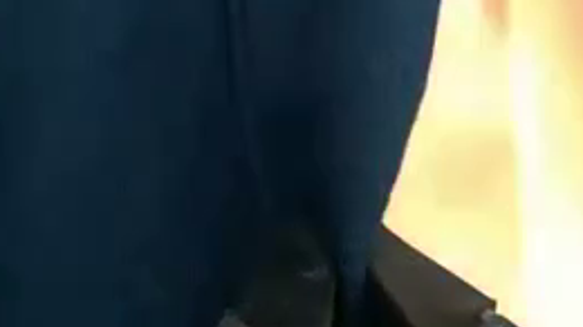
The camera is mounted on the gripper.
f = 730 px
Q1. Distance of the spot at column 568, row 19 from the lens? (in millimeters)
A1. Somewhere near 195 millimeters.

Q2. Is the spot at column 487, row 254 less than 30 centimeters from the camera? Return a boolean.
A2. true

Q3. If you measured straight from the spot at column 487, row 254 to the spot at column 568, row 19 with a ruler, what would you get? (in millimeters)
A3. Estimated: 72 millimeters.

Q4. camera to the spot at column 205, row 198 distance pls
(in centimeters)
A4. Depth: 12.3 centimeters.

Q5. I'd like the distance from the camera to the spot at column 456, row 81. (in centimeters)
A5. About 16.5 centimeters.

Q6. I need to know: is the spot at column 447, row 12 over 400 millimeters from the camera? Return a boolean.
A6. false

